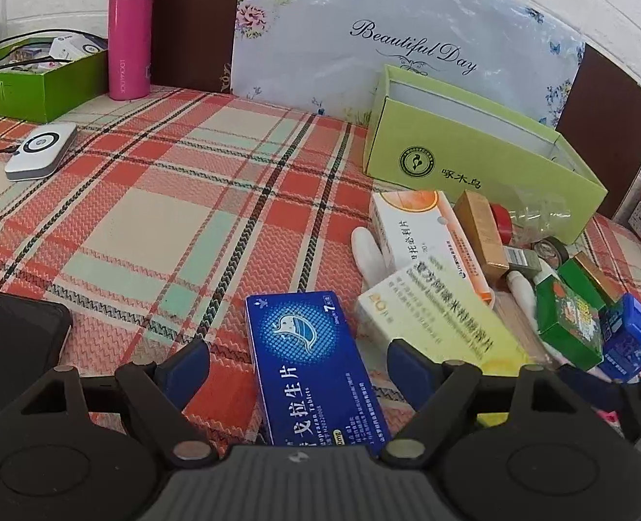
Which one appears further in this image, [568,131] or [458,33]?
[568,131]

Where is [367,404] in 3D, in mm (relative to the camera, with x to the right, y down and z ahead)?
(24, 71, 168)

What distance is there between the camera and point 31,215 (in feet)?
0.731

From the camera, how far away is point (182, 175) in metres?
0.303

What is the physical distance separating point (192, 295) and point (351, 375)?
11.0 cm

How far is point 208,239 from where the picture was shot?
25.5 cm

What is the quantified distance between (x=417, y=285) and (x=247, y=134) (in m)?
0.266

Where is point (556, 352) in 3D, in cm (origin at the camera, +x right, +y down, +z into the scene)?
(17.1, 6.6, 21.5)

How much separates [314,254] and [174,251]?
0.102 m

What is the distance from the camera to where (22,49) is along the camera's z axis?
15.11 inches

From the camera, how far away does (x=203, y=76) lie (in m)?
0.465

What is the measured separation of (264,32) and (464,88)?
0.280m

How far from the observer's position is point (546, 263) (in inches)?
11.87

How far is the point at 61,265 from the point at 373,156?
0.293m

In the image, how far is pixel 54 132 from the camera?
28.9 cm

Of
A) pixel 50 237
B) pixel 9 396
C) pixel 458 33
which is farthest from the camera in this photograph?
pixel 458 33

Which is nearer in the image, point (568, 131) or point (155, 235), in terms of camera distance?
point (155, 235)

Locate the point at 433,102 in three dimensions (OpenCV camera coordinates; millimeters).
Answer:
(153, -209, 434)

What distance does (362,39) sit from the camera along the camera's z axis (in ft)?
1.331

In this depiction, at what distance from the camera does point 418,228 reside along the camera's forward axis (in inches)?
10.55

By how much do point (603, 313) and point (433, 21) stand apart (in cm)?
38.9

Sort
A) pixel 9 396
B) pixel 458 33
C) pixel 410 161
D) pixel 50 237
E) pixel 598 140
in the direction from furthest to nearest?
pixel 598 140 → pixel 458 33 → pixel 410 161 → pixel 50 237 → pixel 9 396

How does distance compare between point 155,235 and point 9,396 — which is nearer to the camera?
point 9,396
